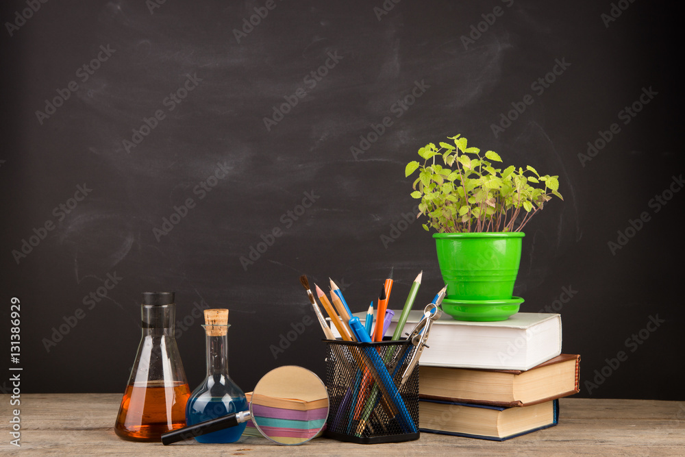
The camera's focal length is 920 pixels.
Query: Determine whether point (516, 117) is positioned farther from the camera than the metal mesh pencil holder. Reply YES or NO.
Result: YES
Query: Compute the norm of the vector from the metal mesh pencil holder at (370, 392) to the brown book at (502, 384).
Result: 145 millimetres
Query: what depth is the brown book at (502, 384) at
Result: 999 millimetres
Query: Where along the depth axis is the blue book at (486, 419), counting from the camera?
Result: 1004 millimetres
Query: Need depth of the magnifying glass from the camera.
Result: 970 millimetres
Query: How much distance lies between the glass bottle at (154, 377) and the magnifying glass at (274, 409), point to point?
Result: 138 millimetres
Query: From point (468, 314), how far is the white book at (487, 340)?
Result: 45 millimetres
